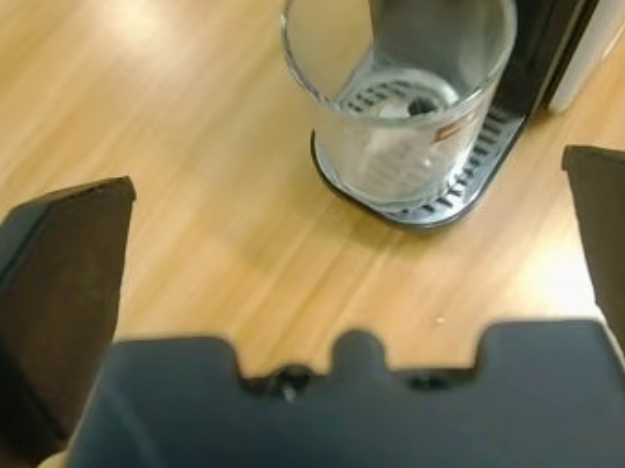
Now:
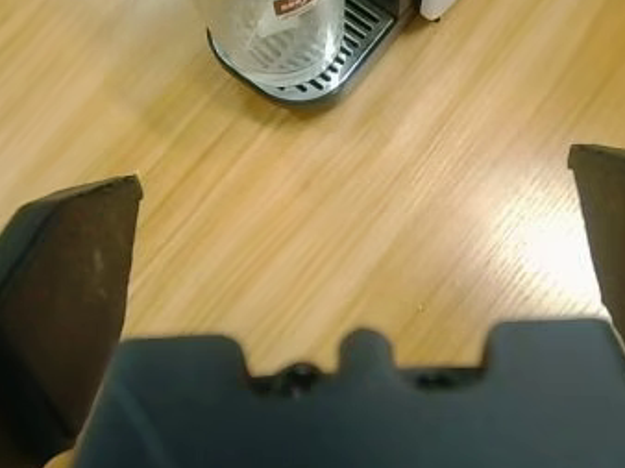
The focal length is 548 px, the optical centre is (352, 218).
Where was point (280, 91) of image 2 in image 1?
[402, 214]
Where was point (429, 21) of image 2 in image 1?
[556, 114]
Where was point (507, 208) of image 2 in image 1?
out of view
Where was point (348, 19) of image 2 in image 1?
hidden
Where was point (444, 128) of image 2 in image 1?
hidden
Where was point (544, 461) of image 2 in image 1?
on the gripper
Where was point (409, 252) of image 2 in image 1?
hidden
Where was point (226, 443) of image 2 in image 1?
on the gripper
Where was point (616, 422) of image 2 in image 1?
on the gripper
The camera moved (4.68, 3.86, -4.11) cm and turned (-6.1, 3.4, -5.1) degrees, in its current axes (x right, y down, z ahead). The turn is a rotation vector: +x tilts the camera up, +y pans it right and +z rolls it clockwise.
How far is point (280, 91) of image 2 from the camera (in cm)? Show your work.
Match in image 1: (402, 214)
Lens distortion: small
With the camera's turn undone = (402, 214) rotated by (6.1, -3.4, 5.1) degrees = (372, 159)
Disparity in x = 372 - 280 = 92 px
Pixels from centre = 372 - 352 = 20 px
Depth = (focal length * move right - pixels from centre * move ahead) / disparity = (548 * 4.68 - 20 * (-4.11)) / 92 = (2564.64 - (-82.2)) / 92 = 2646.84 / 92 = 28.8 cm
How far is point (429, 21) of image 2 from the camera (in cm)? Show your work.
Match in image 1: (556, 114)
Lens distortion: small
With the camera's turn undone = (556, 114) rotated by (6.1, -3.4, 5.1) degrees = (535, 72)
Disparity in x = 535 - 429 = 106 px
Pixels from centre = 535 - 352 = 183 px
Depth = (focal length * move right - pixels from centre * move ahead) / disparity = (548 * 4.68 - 183 * (-4.11)) / 106 = (2564.64 - (-752.13)) / 106 = 3316.77 / 106 = 31.3 cm
